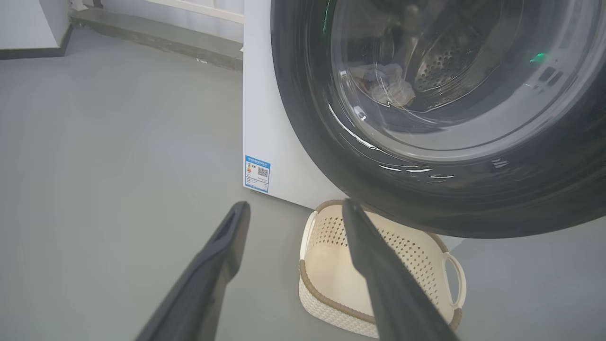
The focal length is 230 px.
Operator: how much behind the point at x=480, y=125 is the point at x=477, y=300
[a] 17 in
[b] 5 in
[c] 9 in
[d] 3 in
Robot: [b] 5 in
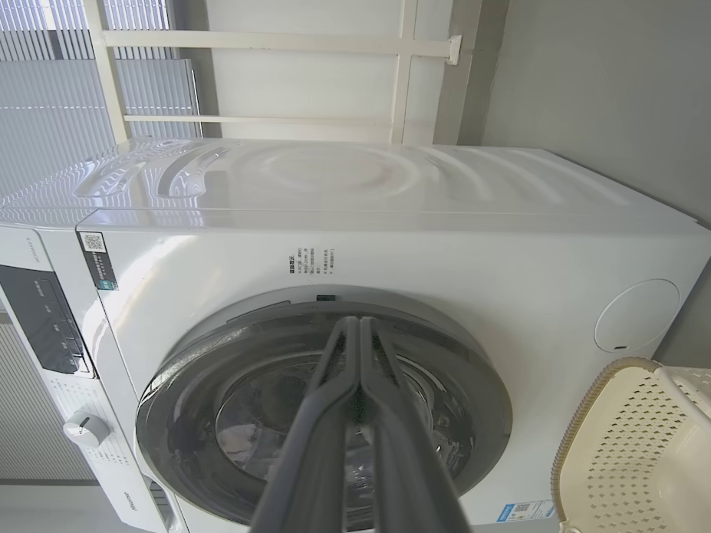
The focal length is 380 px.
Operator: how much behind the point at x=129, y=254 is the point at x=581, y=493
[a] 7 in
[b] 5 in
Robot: [b] 5 in
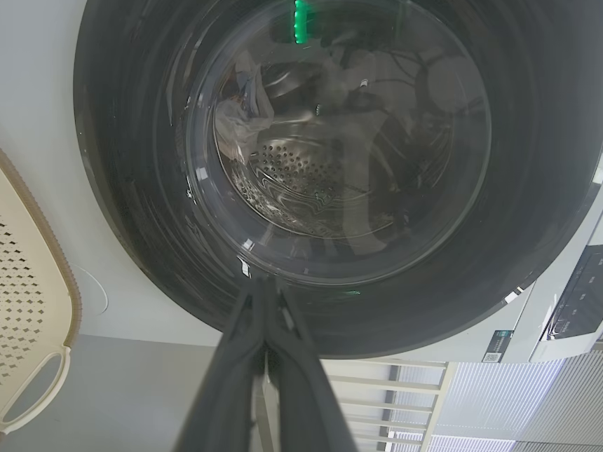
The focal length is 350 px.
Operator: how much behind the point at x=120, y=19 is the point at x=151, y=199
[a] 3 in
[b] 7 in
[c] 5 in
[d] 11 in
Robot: [a] 3 in
